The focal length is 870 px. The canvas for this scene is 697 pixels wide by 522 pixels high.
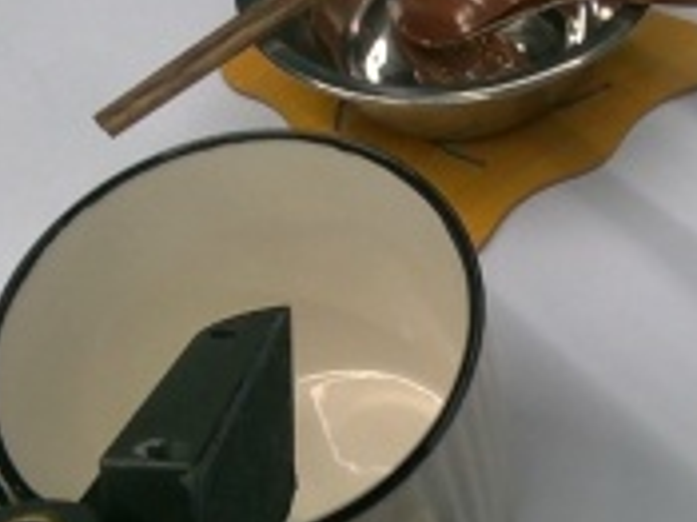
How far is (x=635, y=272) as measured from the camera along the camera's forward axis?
0.25 metres

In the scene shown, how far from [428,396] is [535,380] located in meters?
0.03

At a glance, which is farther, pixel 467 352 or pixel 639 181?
pixel 639 181

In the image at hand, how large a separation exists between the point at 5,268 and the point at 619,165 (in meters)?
0.21

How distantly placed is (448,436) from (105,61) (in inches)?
10.78

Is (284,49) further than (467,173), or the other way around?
(467,173)

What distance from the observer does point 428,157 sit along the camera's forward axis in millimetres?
289

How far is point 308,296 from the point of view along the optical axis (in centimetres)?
21.3

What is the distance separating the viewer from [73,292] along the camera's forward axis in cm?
17.4

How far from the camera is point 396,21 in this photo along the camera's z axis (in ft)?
1.03

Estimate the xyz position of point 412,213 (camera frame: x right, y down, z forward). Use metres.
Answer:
(0.013, -0.009, 0.166)

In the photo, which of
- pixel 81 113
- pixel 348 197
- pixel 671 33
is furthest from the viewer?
pixel 81 113

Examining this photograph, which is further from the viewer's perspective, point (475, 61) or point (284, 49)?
point (475, 61)

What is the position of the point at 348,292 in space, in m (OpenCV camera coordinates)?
(0.000, 0.008, 0.209)

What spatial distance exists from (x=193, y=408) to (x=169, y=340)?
12.5cm

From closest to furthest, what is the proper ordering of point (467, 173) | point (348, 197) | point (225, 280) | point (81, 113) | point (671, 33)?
point (348, 197) → point (225, 280) → point (467, 173) → point (671, 33) → point (81, 113)

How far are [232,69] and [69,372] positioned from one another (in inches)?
7.37

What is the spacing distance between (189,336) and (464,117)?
0.373ft

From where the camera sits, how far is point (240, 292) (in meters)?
0.21

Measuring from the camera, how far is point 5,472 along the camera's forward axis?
0.14 metres

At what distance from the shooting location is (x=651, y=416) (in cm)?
22.3

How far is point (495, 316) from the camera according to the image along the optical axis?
252mm

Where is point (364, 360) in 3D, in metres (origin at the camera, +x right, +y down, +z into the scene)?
(0.005, 0.027, 0.234)
